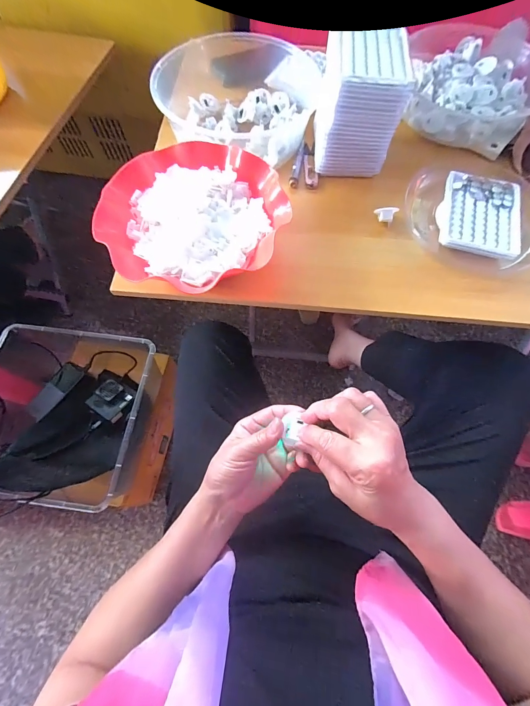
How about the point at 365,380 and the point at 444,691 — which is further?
the point at 365,380

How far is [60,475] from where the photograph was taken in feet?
1.81

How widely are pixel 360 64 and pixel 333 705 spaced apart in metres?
0.61

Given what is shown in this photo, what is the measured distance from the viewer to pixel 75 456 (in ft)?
1.92

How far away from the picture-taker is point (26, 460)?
550 millimetres

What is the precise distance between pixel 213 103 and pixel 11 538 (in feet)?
3.44

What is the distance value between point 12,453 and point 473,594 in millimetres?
673

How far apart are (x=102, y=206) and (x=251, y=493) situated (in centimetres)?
37.9

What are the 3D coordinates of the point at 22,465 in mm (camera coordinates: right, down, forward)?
(-415, 193, 540)

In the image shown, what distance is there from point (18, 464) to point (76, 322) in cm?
53.0

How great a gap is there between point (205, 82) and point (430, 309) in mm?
544

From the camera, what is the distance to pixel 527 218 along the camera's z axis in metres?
0.43

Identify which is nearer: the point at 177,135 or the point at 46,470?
the point at 177,135

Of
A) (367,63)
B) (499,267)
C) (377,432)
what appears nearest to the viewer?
(377,432)

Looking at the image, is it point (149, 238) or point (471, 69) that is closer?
point (149, 238)

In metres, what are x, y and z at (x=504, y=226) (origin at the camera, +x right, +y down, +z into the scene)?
(0.323, -0.171, 0.426)

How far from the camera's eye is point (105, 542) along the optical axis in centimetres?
77.7

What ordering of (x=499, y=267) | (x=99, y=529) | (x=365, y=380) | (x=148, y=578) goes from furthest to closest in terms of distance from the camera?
(x=365, y=380) → (x=99, y=529) → (x=499, y=267) → (x=148, y=578)

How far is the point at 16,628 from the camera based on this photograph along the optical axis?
0.71 metres

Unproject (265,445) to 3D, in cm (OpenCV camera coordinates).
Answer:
(0.0, 9.3, 31.6)

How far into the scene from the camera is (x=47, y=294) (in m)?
0.92

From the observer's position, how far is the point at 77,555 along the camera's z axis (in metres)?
0.76

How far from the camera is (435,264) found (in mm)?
444
